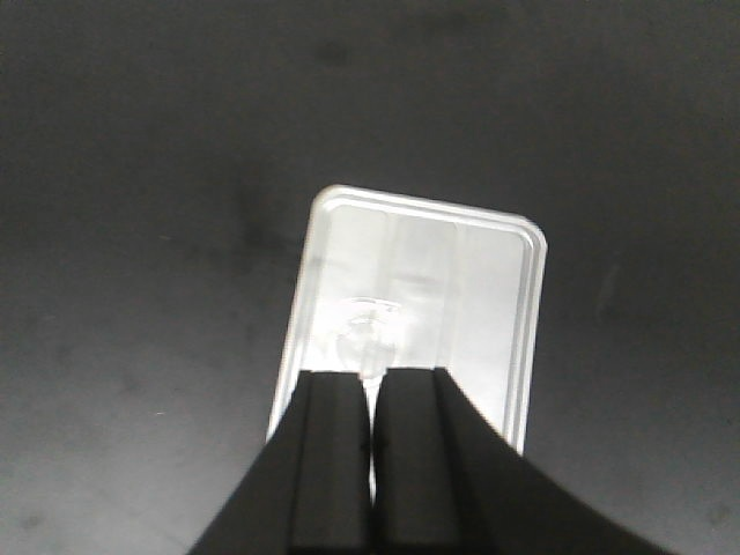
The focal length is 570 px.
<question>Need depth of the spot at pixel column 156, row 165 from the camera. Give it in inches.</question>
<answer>15.2 inches.</answer>
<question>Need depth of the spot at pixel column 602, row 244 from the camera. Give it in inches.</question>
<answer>14.4 inches.</answer>
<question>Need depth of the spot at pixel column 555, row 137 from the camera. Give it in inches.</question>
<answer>15.1 inches.</answer>
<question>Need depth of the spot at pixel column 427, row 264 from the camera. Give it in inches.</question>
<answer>14.2 inches.</answer>
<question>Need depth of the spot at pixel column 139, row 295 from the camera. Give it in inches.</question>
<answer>14.4 inches.</answer>
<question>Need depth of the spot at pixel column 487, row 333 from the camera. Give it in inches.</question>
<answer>13.8 inches.</answer>
